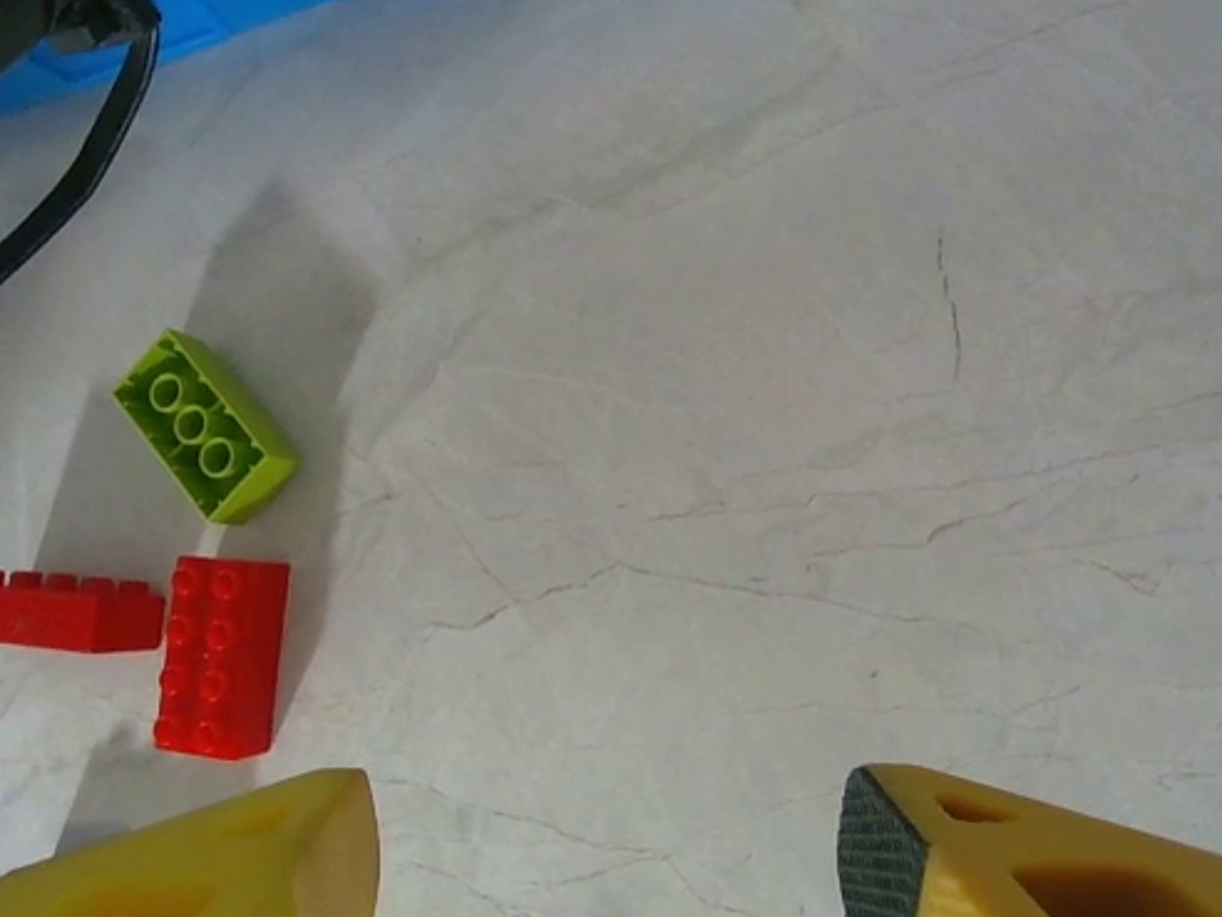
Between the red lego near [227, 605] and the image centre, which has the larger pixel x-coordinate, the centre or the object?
The centre
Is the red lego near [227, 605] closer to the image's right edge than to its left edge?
No
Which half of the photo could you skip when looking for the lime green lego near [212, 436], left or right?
Right
